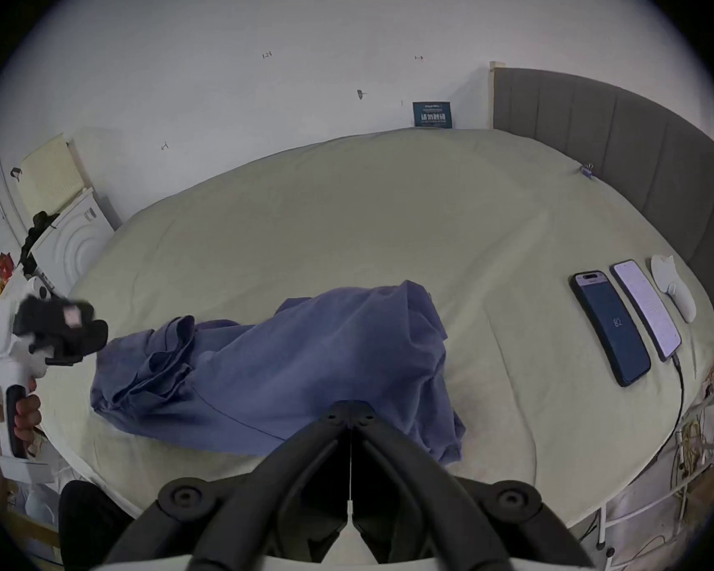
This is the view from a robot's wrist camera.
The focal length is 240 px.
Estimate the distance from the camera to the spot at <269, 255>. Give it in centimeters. 32.6 centimetres.
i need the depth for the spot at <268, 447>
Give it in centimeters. 13.7 centimetres.
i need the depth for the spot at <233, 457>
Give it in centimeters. 14.6 centimetres.
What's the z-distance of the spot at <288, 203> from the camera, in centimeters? 44.2 centimetres.
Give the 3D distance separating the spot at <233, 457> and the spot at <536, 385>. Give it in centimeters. 26.6 centimetres.
